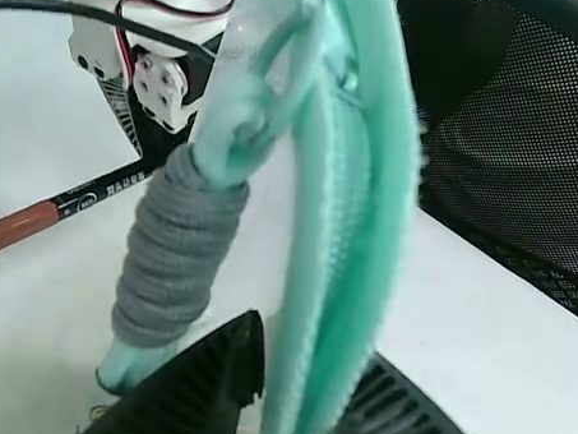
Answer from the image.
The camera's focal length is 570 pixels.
Relative to the camera, the surface at [121, 217] sits at a depth of 11.9 inches.
Weighing the surface at [454, 287] against the surface at [400, 355] for camera distance, the nearer is the surface at [400, 355].
Measured from the camera, the farther of the surface at [519, 29] and the surface at [22, 137] is the surface at [519, 29].
Between the surface at [24, 281] and the surface at [110, 129], the one that lies farther from the camera is the surface at [110, 129].
